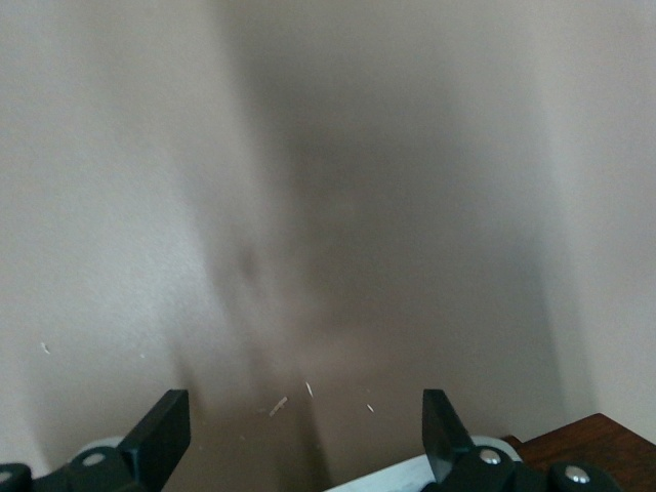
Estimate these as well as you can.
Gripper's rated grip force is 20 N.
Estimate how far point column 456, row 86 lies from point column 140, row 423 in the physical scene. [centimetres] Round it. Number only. 27
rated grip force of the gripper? 20 N
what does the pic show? Two black gripper fingers in front of a pale, slightly shiny surface with soft shadows and a few small light flecks, plus part of something white and something dark brown at the bottom.
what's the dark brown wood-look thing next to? It's next to the right black gripper finger.
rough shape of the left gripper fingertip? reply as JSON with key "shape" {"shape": "wedge"}
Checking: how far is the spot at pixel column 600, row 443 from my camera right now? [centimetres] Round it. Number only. 23
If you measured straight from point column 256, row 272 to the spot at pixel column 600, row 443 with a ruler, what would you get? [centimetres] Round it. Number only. 23
